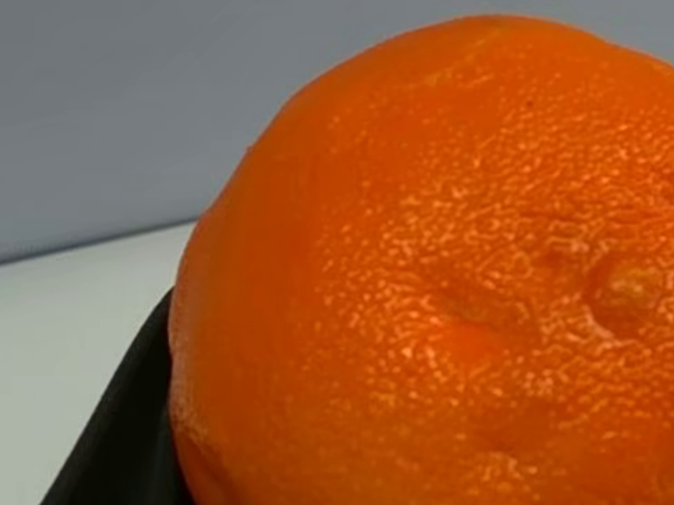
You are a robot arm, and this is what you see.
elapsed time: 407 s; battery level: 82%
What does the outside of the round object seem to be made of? It seems to be made of dimpled citrus peel.
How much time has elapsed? The elapsed time is 407 s.
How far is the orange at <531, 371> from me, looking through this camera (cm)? about 6.2cm
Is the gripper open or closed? It isn't possible to tell, because the gripper's jaws can't be clearly seen in the photo.
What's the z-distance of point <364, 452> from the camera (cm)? about 6.2cm
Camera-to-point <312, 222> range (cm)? about 7.1cm
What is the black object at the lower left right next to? The black object is right next to the orange fruit.
